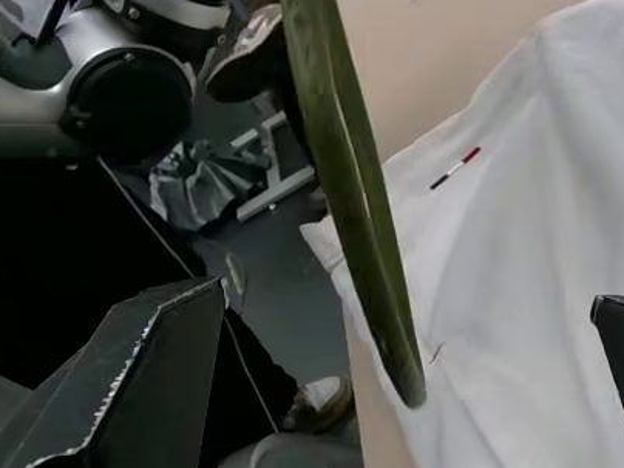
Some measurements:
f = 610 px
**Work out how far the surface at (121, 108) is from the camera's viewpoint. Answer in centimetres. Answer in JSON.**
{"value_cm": 32.1}

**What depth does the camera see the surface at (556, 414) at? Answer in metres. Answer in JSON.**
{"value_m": 0.211}

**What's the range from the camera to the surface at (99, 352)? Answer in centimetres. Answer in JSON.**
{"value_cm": 6.9}

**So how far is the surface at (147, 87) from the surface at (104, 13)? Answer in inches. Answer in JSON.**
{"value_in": 1.6}

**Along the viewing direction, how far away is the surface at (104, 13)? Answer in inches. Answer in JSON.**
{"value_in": 12.5}

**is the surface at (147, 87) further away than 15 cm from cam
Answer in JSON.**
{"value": true}

